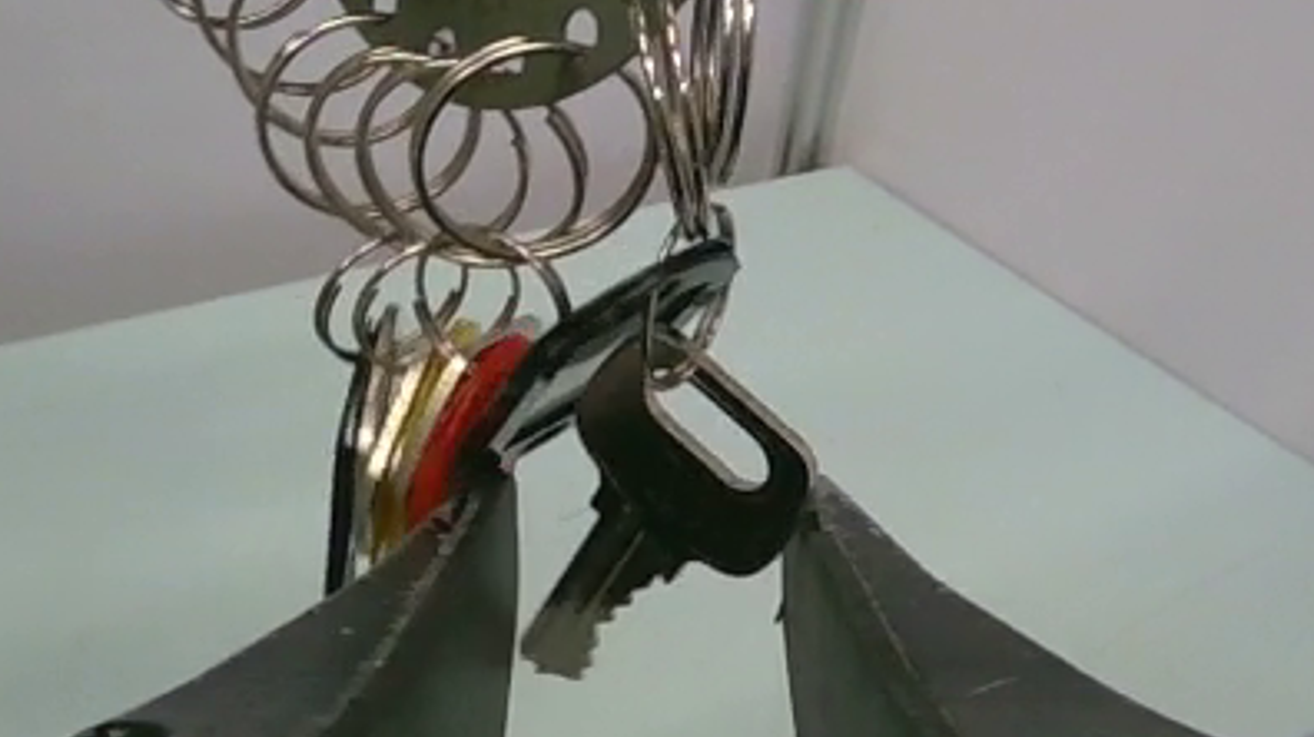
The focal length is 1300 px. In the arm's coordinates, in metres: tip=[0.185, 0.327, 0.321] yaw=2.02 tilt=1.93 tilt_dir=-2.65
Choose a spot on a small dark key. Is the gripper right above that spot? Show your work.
Small dark key: at (675, 512)
Going straight down, the gripper lands at: (645, 504)
Gap right in the picture ≈ 0.003 m
Gap up in the picture ≈ -0.005 m
Picture right, in the arm's axes = (cos(yaw), sin(yaw)) = (cos(2.02), sin(2.02)) = (-0.434, 0.901)
Picture up, in the arm's axes = (-sin(yaw), cos(yaw)) = (-0.901, -0.434)
Move = gap right × picture right + gap up × picture up = 0.003 × (-0.434, 0.901) + (-0.005) × (-0.901, -0.434) = (0.003, 0.005) m
Target = tip + move = (0.185, 0.327) + (0.003, 0.005) = (0.188, 0.332) m
Distance to move = √(0.003² + 0.005²) = 0.006 m
Lined up (within 0.02 m)? 0.006 < 0.02, so yes
